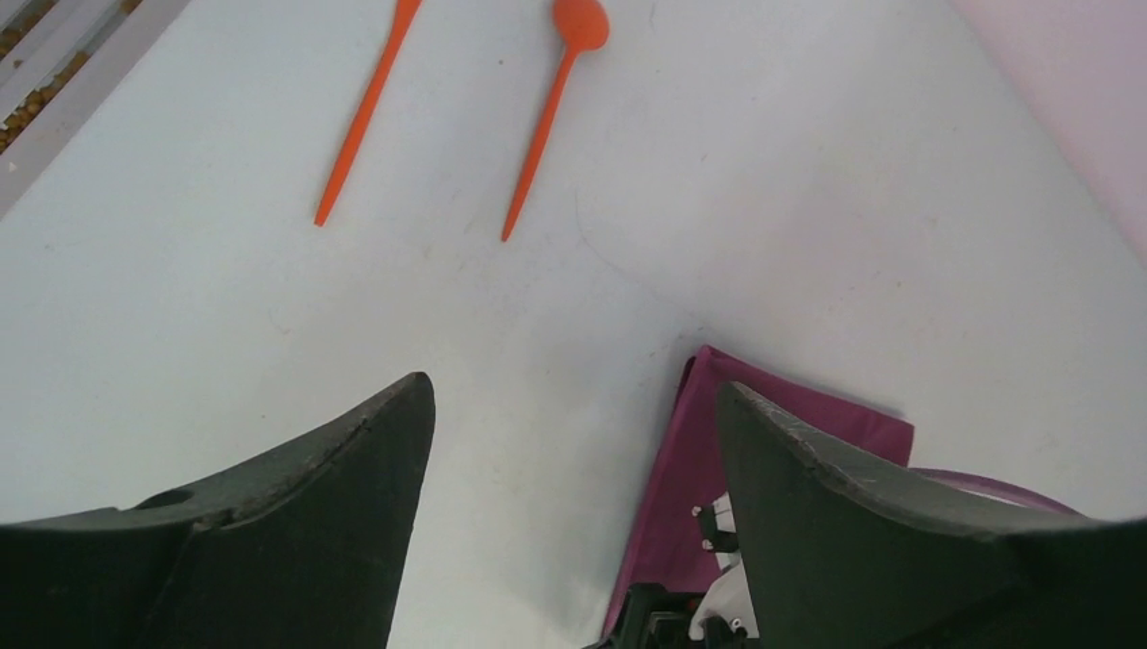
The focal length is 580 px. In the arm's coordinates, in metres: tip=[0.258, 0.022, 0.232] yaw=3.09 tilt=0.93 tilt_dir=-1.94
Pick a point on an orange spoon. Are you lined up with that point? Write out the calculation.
Orange spoon: pixel (583, 26)
Going straight down, the gripper lands at: (431, 351)
Error right in the picture ≈ 0.100 m
Error up in the picture ≈ 0.214 m
Picture right, in the arm's axes = (cos(yaw), sin(yaw)) = (cos(3.09), sin(3.09)) = (-0.999, 0.052)
Picture up, in the arm's axes = (-sin(yaw), cos(yaw)) = (-0.052, -0.999)
Move = error right * picture right + error up * picture up = 0.100 * (-0.999, 0.052) + 0.214 * (-0.052, -0.999) = (-0.111, -0.209) m
Target = tip + move = (0.258, 0.022) + (-0.111, -0.209) = (0.147, -0.187) m
Length of the move = sqrt((-0.111)^2 + (-0.209)^2) = 0.237 m
Lined up (within 0.02 m)? 0.237 >= 0.02, so no
